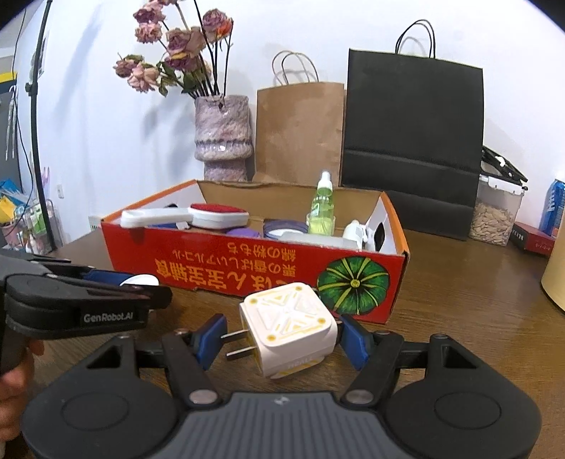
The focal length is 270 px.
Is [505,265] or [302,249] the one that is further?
[505,265]

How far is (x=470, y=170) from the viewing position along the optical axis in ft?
1.21

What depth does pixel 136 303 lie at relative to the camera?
122 millimetres

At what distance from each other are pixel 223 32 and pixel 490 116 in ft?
1.80

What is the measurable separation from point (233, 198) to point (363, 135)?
10.17 inches

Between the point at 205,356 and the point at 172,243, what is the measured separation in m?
0.17

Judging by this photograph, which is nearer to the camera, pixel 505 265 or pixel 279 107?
pixel 505 265

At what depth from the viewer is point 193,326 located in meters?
0.21

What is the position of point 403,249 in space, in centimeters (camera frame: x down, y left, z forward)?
(1.4, -9.5, 19.4)

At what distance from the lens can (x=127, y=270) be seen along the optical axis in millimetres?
282

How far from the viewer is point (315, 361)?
0.12 meters

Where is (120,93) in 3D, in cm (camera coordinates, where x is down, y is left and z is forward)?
(-52.4, 59.6, 75.7)

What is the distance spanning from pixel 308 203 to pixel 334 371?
0.30 m

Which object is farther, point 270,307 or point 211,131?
point 211,131

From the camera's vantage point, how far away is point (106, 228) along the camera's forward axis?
26.4 centimetres

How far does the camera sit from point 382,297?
203 millimetres

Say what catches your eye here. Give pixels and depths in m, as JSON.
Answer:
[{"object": "box", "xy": [246, 266], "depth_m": 0.227}, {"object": "seed container", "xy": [496, 209], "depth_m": 0.376}, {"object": "white cube plug adapter", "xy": [287, 329], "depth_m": 0.114}]

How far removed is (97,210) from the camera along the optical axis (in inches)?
40.45
